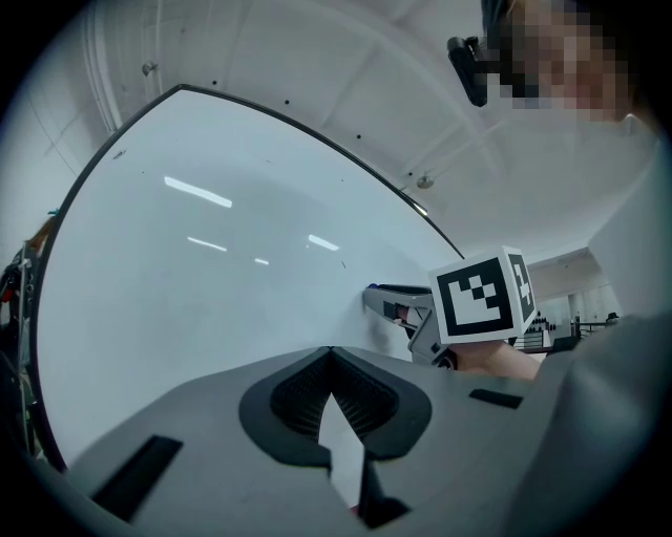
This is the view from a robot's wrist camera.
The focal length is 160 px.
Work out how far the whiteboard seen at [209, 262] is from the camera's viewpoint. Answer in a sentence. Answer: It's about 13.9 centimeters away.
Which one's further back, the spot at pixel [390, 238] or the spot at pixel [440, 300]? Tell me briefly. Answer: The spot at pixel [390, 238].
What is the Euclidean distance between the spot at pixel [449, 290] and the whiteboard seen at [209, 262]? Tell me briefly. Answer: approx 22.6 centimeters
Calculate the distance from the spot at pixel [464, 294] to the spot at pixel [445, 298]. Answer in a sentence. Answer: My estimate is 1.6 centimeters.
